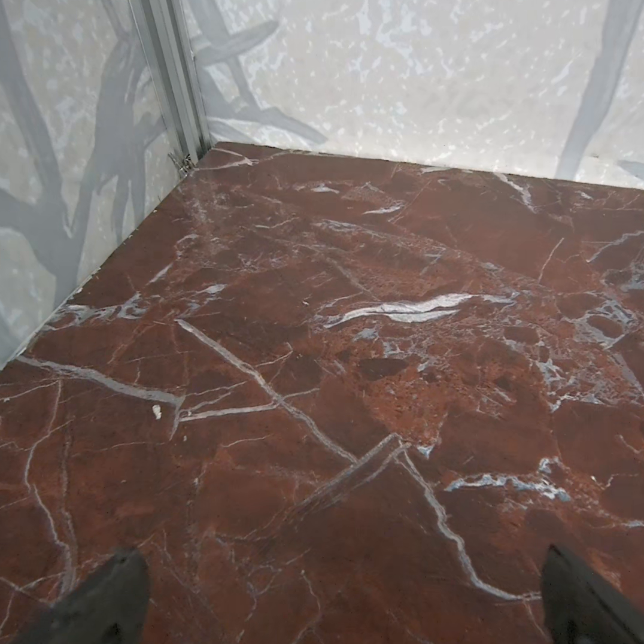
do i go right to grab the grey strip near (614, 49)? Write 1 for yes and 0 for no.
1
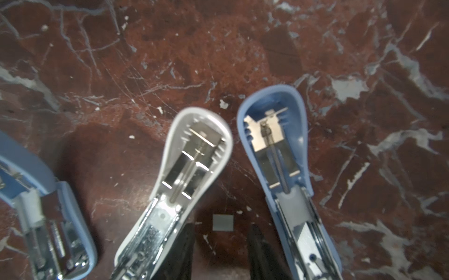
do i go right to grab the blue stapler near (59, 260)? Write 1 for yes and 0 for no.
0
